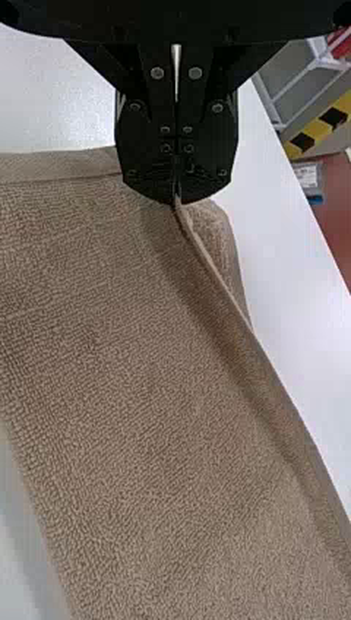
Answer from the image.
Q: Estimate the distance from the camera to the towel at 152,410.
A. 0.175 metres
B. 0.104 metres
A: A
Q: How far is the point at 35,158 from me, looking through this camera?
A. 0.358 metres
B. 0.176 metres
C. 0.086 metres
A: B
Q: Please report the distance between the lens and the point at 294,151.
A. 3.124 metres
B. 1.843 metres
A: B
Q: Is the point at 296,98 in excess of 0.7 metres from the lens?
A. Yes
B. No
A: A
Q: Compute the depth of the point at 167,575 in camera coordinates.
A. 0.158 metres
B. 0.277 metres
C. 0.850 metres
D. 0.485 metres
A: A
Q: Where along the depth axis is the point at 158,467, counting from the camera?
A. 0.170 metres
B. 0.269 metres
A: A
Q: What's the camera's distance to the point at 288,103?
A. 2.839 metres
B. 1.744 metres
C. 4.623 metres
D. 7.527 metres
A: B
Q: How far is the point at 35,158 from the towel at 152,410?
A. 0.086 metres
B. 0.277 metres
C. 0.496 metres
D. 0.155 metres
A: D
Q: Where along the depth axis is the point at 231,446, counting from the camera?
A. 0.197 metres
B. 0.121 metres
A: A
